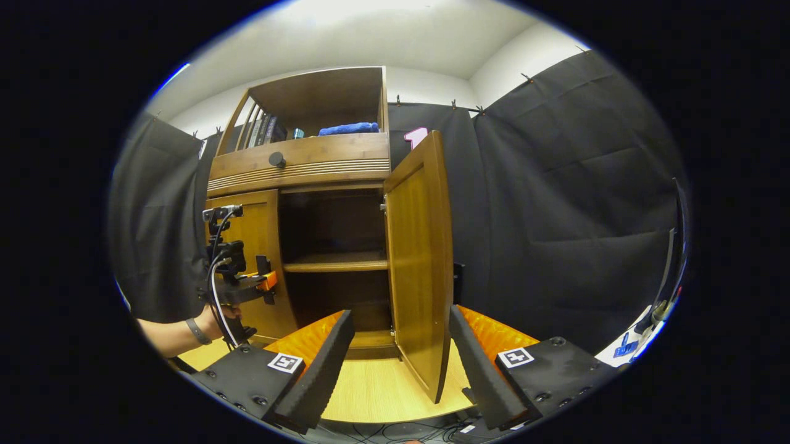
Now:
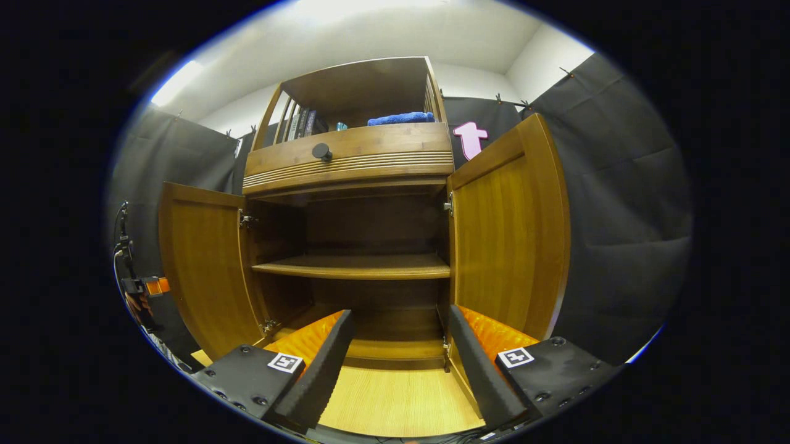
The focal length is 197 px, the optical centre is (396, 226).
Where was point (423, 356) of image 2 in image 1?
[376, 345]
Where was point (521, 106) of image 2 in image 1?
[475, 112]
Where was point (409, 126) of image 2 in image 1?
[354, 136]
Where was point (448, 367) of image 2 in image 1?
[400, 356]
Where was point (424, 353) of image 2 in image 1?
[376, 341]
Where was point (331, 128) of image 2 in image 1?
[289, 134]
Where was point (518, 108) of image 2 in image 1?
[472, 114]
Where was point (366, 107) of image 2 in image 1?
[327, 113]
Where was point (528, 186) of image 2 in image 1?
[424, 190]
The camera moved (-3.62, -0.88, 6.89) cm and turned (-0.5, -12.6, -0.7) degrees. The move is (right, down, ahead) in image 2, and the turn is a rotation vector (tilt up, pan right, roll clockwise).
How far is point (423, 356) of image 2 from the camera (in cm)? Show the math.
Match in image 1: (376, 345)
Lens distortion: too large to triangulate
Depth by eye ≈ 42.8 cm
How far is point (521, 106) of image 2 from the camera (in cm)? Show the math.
Match in image 1: (475, 112)
Lens distortion: too large to triangulate
Depth by eye ≈ 96.3 cm
